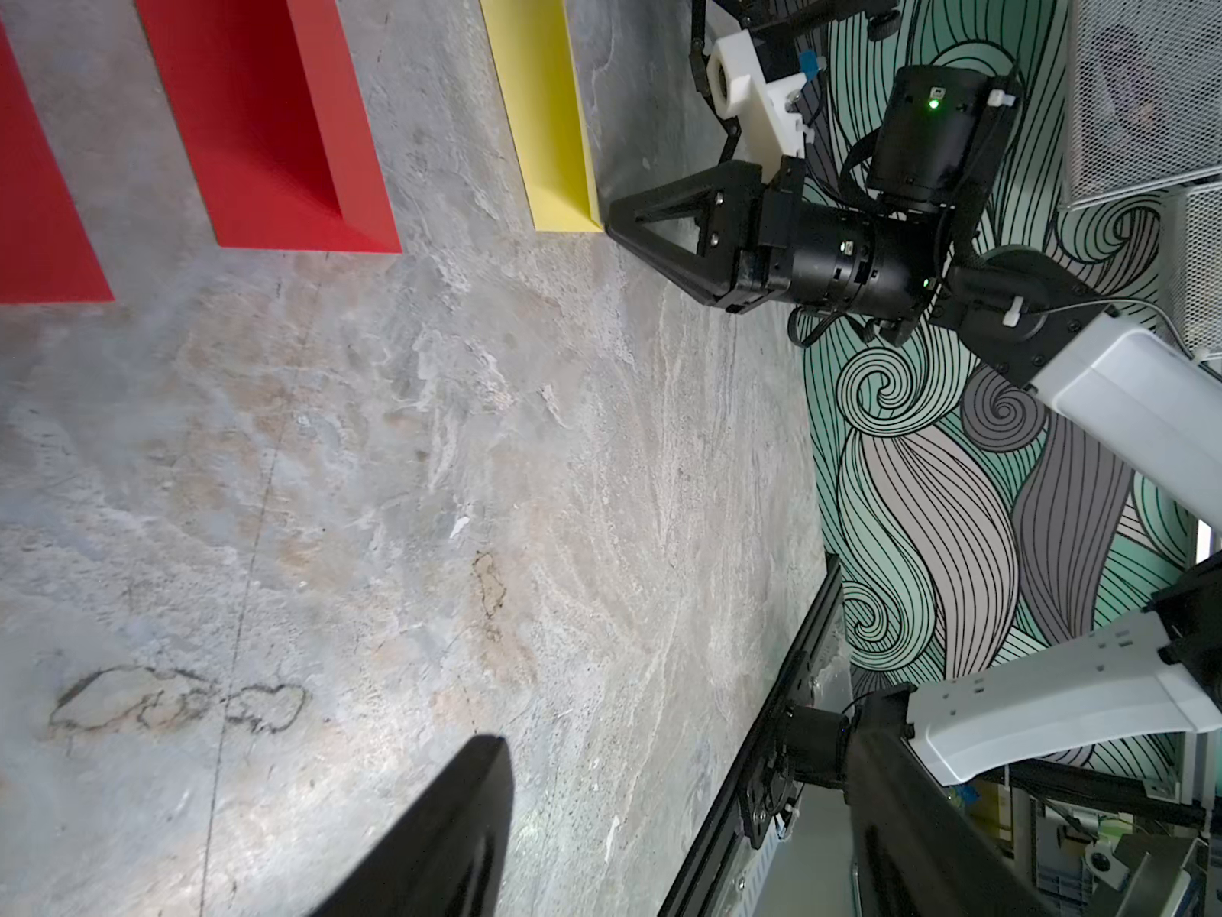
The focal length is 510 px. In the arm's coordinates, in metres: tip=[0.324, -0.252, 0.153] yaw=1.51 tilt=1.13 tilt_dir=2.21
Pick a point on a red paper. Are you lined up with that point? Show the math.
Red paper: pixel (253, 62)
Spot straight below the gripper: (304, 667)
Error right in the picture ≈ -0.035 m
Error up in the picture ≈ 0.182 m
Picture right, in the arm's axes = (cos(yaw), sin(yaw)) = (cos(1.51), sin(1.51)) = (0.061, 0.998)
Picture up, in the arm's axes = (-sin(yaw), cos(yaw)) = (-0.998, 0.061)
Move = error right × picture right + error up × picture up = -0.035 × (0.061, 0.998) + 0.182 × (-0.998, 0.061) = (-0.184, -0.024) m
Goal = tip + move = (0.324, -0.252) + (-0.184, -0.024) = (0.140, -0.276) m
Distance to move = √((-0.184)² + (-0.024)²) = 0.186 m
Lined up (within 0.02 m)? 0.186 ≥ 0.02, so no
